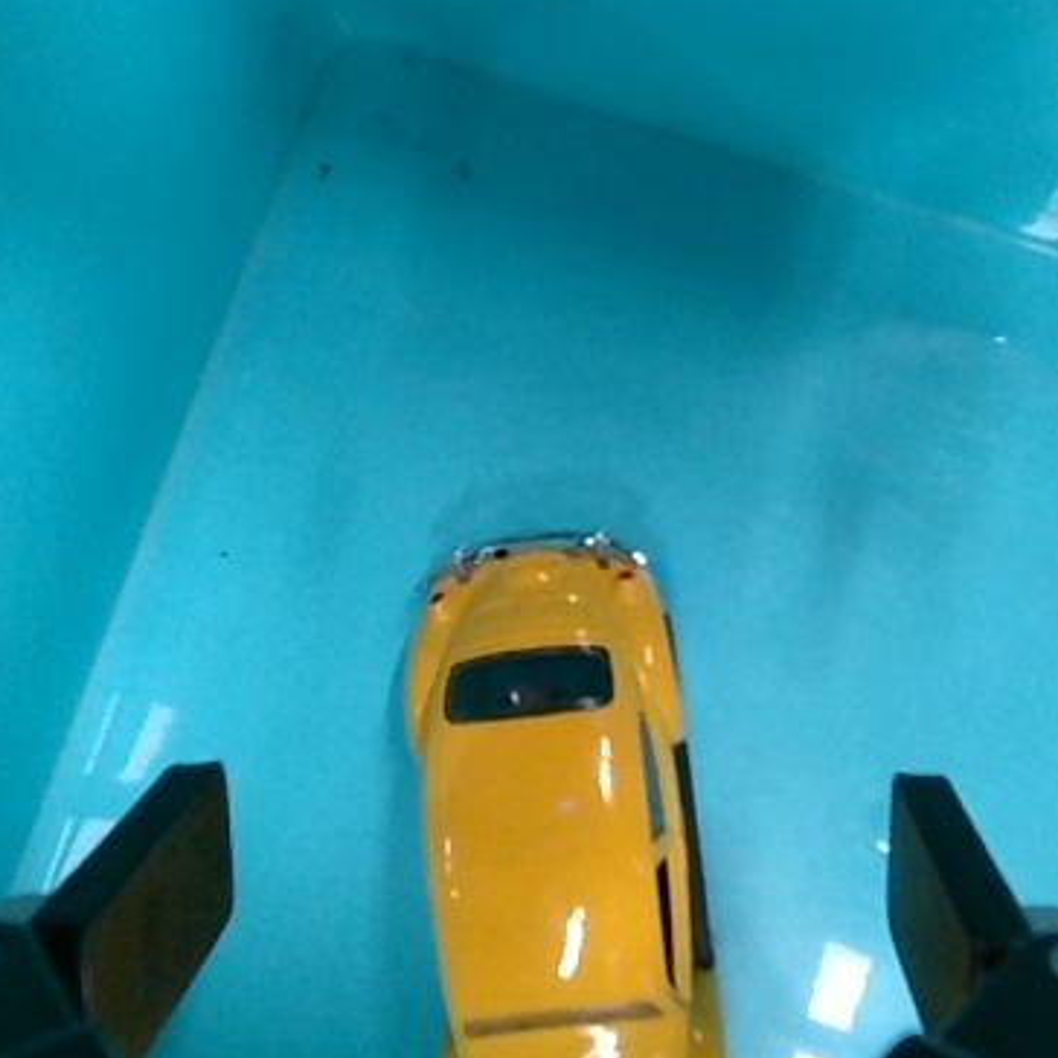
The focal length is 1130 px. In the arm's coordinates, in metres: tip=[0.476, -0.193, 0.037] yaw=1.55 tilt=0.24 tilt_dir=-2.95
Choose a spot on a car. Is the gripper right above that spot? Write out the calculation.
Car: at (559, 832)
Where the gripper would land: (571, 792)
Error right in the image ~ -0.002 m
Error up in the image ~ -0.005 m
Image right, in the arm's axes = (cos(yaw), sin(yaw)) = (cos(1.55), sin(1.55)) = (0.021, 1.000)
Image up, in the arm's axes = (-sin(yaw), cos(yaw)) = (-1.000, 0.021)
Move = error right * image right + error up * image up = -0.002 * (0.021, 1.000) + (-0.005) * (-1.000, 0.021) = (0.005, -0.002) m
Target = tip + move = (0.476, -0.193) + (0.005, -0.002) = (0.481, -0.195) m
Distance to move = sqrt(0.005**2 + (-0.002)**2) = 0.005 m
Lined up (within 0.02 m)? 0.005 < 0.02, so yes
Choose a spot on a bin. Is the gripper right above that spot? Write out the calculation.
Bin: at (928, 7)
Where the gripper would land: (571, 792)
Error right in the image ~ 0.055 m
Error up in the image ~ 0.114 m
Image right, in the arm's axes = (cos(yaw), sin(yaw)) = (cos(1.55), sin(1.55)) = (0.021, 1.000)
Image up, in the arm's axes = (-sin(yaw), cos(yaw)) = (-1.000, 0.021)
Move = error right * image right + error up * image up = 0.055 * (0.021, 1.000) + 0.114 * (-1.000, 0.021) = (-0.113, 0.057) m
Target = tip + move = (0.476, -0.193) + (-0.113, 0.057) = (0.363, -0.136) m
Distance to move = sqrt((-0.113)**2 + 0.057**2) = 0.127 m
Lined up (within 0.02 m)? 0.127 >= 0.02, so no
